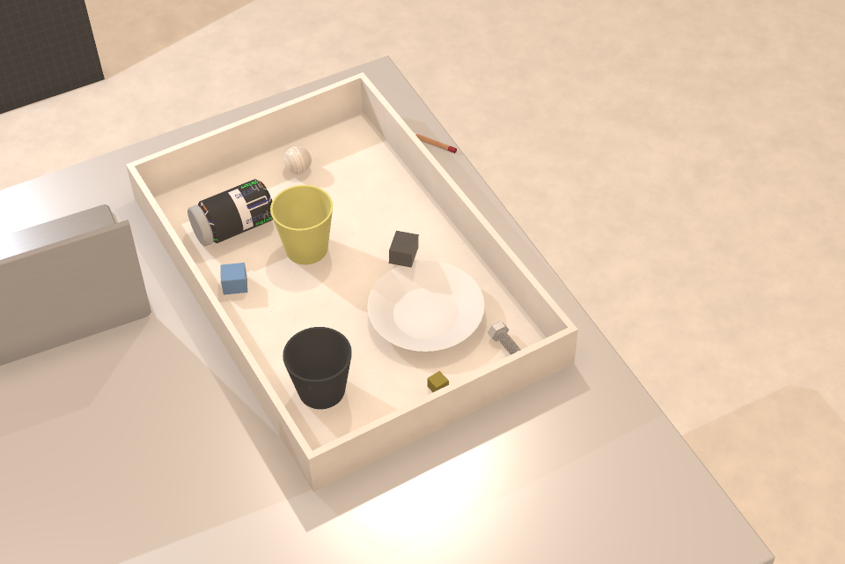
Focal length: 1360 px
Let me know the depth of the ball near (297, 159).

2.06 m

In this picture, how far from the camera is the surface at (437, 330)?

1.88 m

Say the depth of the bolt near (503, 337).

1.86 m

dist the cup near (319, 363) to the ball near (297, 159)?

0.38 m

What is the true 3D distance from the bolt near (503, 337) to the block near (233, 278)?

0.39 m

Any idea how far the surface at (299, 286) is from the surface at (378, 221)?

0.17 m

I need to know: is the block near (233, 278) over 2.7 m from the camera?

no

How far from the camera would you say the surface at (226, 101) is?

3.21 m

